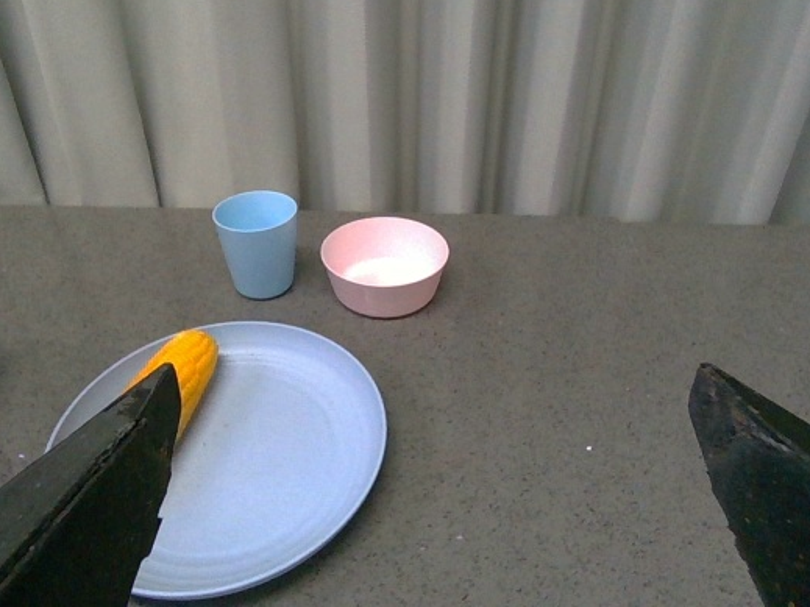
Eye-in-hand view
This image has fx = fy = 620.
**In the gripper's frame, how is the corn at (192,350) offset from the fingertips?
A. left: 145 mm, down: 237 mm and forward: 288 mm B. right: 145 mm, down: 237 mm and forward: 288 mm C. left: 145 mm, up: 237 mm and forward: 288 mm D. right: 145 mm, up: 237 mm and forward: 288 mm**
A

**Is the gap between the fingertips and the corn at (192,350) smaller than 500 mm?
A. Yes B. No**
A

